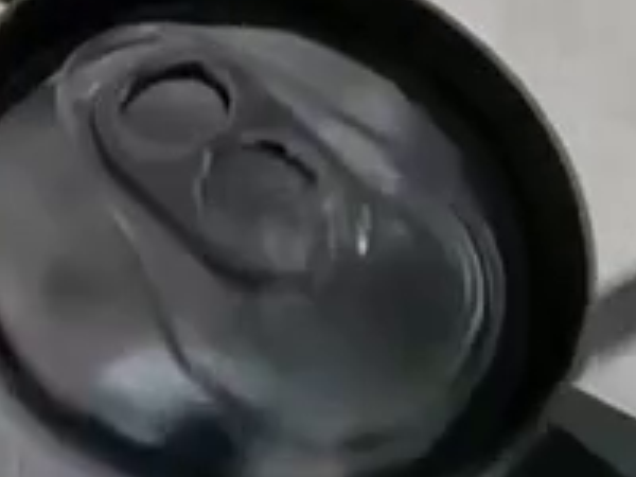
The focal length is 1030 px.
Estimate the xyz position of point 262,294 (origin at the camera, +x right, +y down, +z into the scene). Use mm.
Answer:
(-5, 4, 85)

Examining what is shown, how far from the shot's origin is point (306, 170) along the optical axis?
0.293 feet

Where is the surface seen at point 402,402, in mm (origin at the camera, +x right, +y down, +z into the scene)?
(6, 13, 86)

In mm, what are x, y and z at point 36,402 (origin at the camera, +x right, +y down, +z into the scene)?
(-22, 13, 79)

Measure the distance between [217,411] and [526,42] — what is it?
1579mm

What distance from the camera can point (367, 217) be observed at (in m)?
0.09

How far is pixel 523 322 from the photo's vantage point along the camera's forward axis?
0.09 meters

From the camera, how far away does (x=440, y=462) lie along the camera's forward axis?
0.09 metres

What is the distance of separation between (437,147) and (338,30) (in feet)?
0.05

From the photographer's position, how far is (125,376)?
0.08 meters

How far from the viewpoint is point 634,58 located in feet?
5.40

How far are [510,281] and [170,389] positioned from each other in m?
0.03

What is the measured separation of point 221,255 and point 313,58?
2.3cm

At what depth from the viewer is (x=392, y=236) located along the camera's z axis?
9.0 cm

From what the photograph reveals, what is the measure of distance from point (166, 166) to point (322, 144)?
14mm

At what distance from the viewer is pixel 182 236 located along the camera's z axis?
0.277ft

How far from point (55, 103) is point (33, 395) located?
2.5 centimetres

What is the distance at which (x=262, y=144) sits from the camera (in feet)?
0.29
